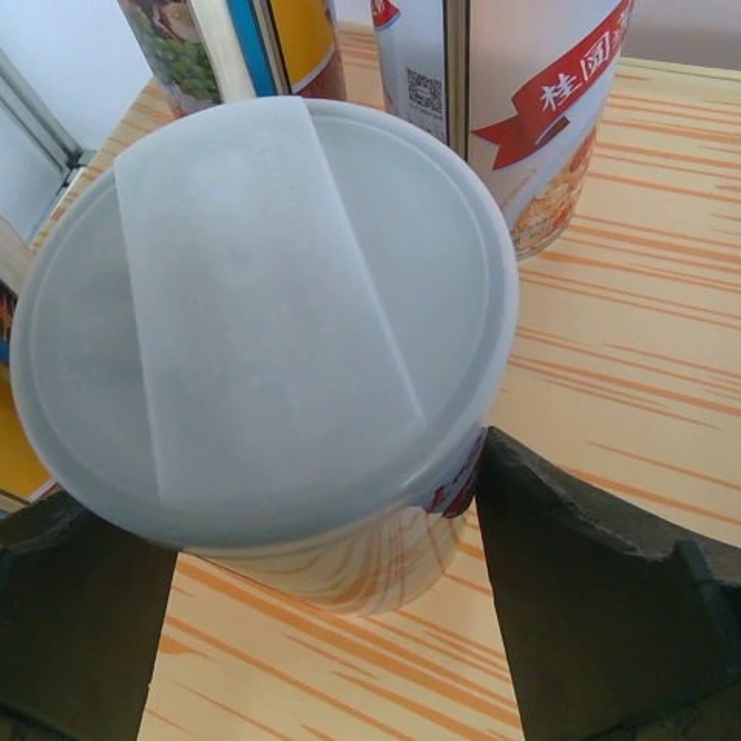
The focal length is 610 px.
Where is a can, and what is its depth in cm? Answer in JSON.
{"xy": [212, 53], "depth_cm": 16.6}
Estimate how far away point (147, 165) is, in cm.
8.8
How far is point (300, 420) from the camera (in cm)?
6.9
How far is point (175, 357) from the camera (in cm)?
7.4
